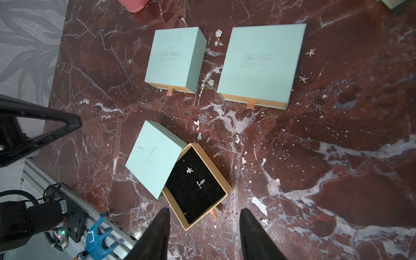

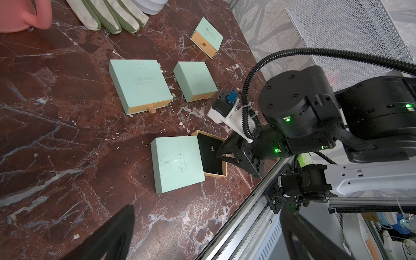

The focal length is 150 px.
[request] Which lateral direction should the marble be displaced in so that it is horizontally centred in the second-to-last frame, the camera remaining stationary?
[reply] left
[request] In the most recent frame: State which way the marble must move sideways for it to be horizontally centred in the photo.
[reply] right
